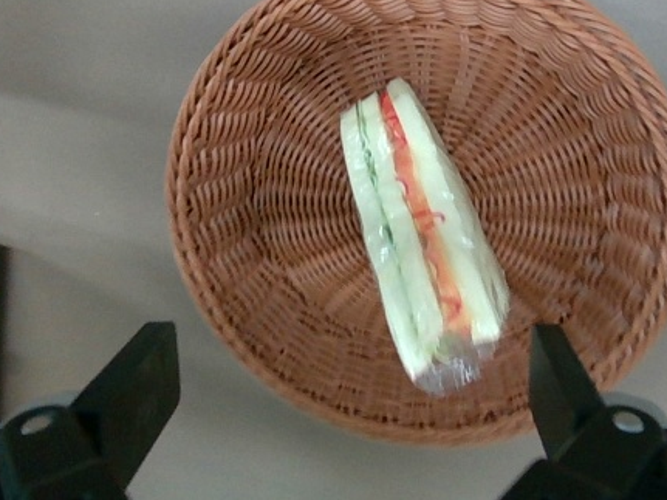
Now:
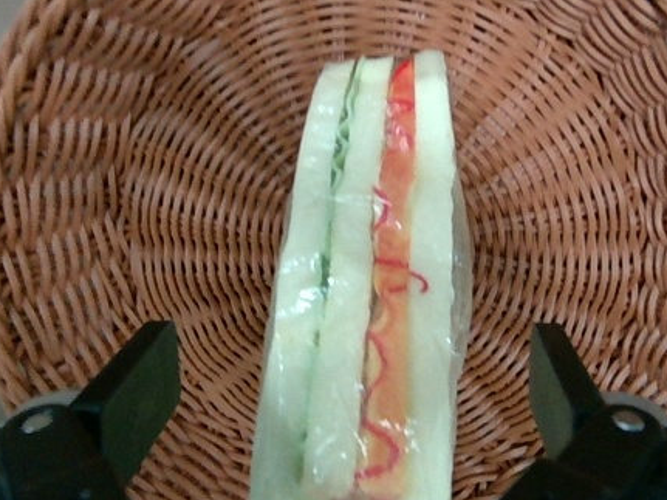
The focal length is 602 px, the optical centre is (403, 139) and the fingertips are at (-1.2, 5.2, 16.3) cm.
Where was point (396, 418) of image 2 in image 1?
[453, 289]
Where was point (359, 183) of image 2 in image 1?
[387, 178]
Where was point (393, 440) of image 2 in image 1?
[455, 299]
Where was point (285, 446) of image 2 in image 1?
[405, 324]
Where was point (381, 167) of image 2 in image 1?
[394, 164]
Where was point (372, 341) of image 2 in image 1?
[428, 259]
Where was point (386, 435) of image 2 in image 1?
[451, 299]
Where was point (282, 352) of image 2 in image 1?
[384, 282]
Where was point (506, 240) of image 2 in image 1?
[512, 185]
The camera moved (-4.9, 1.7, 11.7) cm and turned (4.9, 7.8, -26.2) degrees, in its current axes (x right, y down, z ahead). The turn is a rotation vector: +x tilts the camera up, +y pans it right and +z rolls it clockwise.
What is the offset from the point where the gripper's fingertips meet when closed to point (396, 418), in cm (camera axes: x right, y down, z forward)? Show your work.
Same point in image 1: (453, 289)
Lens distortion: small
Without the rotation = (453, 289) rotated by (-4.9, -7.8, 26.2) degrees = (288, 333)
Parallax in x = 288 - 396 = -108 px
Pixels from centre = 288 - 403 = -115 px
Depth = (focal length * move right - pixels from centre * move ahead) / parallax = (602 * (-4.9) - (-115) * 11.7) / (-108) = (-2949.8 - (-1345.5)) / (-108) = -1604.3 / (-108) = 14.9 cm
Right of the camera = (x - centre x) * depth / focal length = (396 - 403) * 14.9 / 602 = -0.2 cm
Down from the camera = (y - centre y) * depth / focal length = (418 - 139) * 14.9 / 602 = 6.9 cm
Offset = (right, down, depth) - fingertips = (-0.2, 6.9, 14.9) - (-1.2, 5.2, 16.3) = (1.0, 1.7, -1.4) cm
Would closing now pinch that exact spot? maybe
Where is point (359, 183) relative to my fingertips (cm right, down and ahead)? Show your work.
Same point in image 1: (387, 178)
Lens distortion: small
Without the rotation = (387, 178) rotated by (-4.9, -7.8, 26.2) degrees = (279, 199)
Parallax in x = 279 - 359 = -80 px
Pixels from centre = 279 - 403 = -124 px
Depth = (focal length * move right - pixels from centre * move ahead) / parallax = (602 * (-4.9) - (-124) * 11.7) / (-80) = (-2949.8 - (-1450.8)) / (-80) = -1499 / (-80) = 18.7 cm
Right of the camera = (x - centre x) * depth / focal length = (359 - 403) * 18.7 / 602 = -1.4 cm
Down from the camera = (y - centre y) * depth / focal length = (183 - 139) * 18.7 / 602 = 1.4 cm
Offset = (right, down, depth) - fingertips = (-1.4, 1.4, 18.7) - (-1.2, 5.2, 16.3) = (-0.2, -3.8, 2.4) cm
Would closing now pinch that exact spot? no
